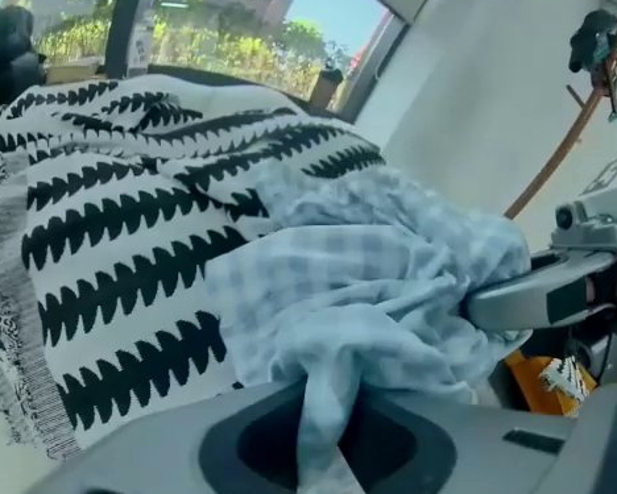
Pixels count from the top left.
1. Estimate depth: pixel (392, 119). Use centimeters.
It's roughly 64.8 cm from the lens.
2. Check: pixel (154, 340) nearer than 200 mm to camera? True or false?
true
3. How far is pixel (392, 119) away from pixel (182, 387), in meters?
About 0.877 m, straight-line.
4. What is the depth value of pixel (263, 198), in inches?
Maybe 7.9 in.
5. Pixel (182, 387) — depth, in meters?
Somewhere near 0.113 m.
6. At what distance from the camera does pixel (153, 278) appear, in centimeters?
Somewhere near 13.8 cm.
